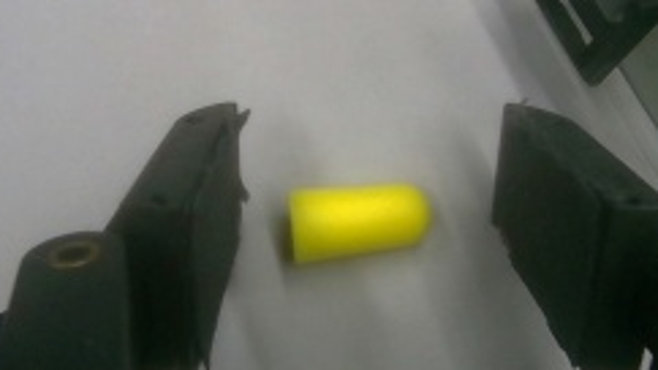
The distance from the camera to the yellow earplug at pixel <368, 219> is 9.9 cm.
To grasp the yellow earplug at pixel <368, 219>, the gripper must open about 1.0 cm.
